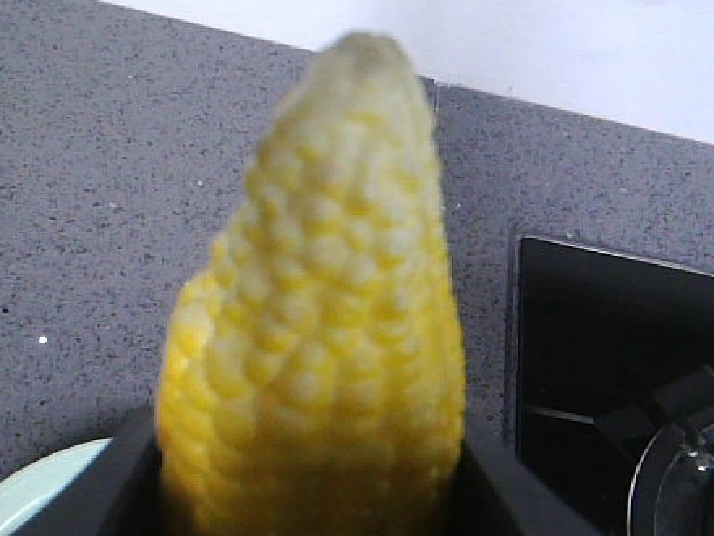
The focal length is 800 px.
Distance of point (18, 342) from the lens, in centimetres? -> 39.9 centimetres
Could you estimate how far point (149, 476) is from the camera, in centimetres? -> 9.4 centimetres
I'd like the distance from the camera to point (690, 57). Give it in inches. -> 19.3 inches
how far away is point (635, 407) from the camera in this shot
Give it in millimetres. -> 461 millimetres
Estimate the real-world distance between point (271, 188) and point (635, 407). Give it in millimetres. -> 419 millimetres
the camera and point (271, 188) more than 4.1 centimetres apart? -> yes
